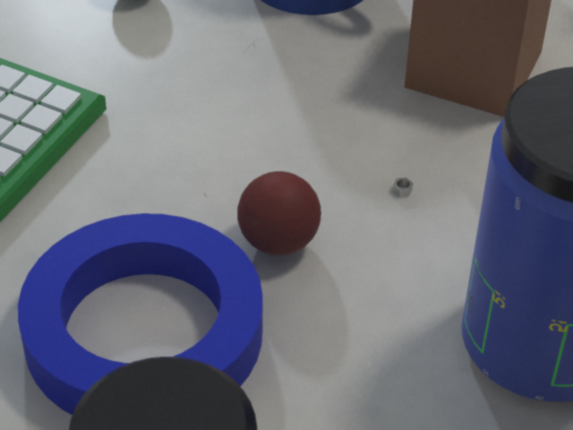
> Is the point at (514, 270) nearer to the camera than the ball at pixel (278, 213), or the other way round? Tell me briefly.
The nearer one is the point at (514, 270).
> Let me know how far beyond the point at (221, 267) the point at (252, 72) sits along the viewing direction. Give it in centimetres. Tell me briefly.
Roughly 14.3 cm.
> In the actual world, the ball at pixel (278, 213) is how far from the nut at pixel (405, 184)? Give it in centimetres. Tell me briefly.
Roughly 9.6 cm.
